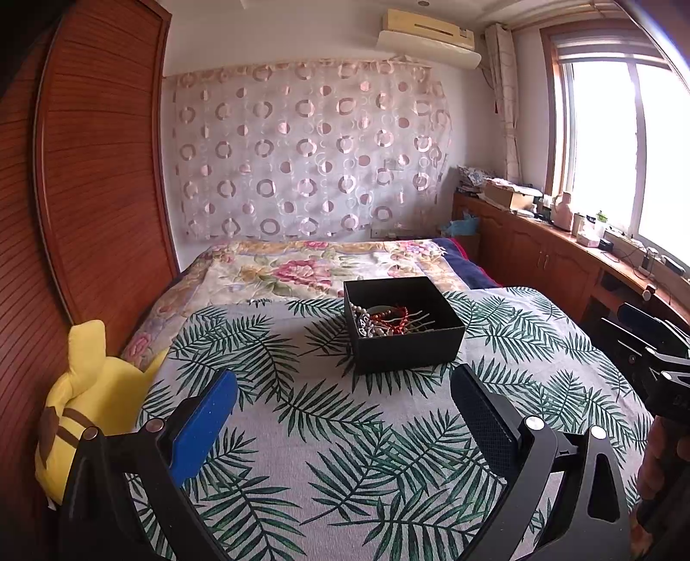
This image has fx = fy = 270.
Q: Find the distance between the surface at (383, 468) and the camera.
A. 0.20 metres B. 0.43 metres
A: A
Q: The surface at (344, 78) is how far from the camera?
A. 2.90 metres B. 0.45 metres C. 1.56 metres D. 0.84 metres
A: C
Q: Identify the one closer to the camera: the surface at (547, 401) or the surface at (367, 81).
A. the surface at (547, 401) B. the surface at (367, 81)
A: A
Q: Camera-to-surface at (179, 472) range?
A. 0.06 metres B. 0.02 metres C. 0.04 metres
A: A
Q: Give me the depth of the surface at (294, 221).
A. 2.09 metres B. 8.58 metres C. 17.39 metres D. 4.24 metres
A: A
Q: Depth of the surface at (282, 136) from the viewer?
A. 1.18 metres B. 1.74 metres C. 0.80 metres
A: B
